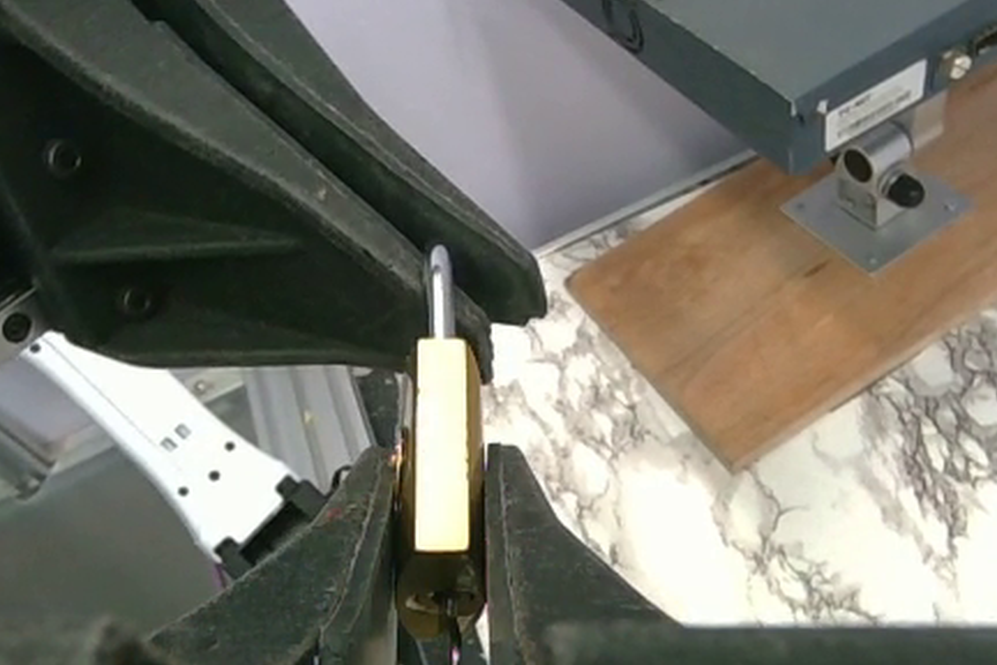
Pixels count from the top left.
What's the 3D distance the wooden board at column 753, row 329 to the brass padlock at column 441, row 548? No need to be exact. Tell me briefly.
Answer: That's roughly 23 in.
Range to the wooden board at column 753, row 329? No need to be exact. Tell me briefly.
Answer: About 26 in.
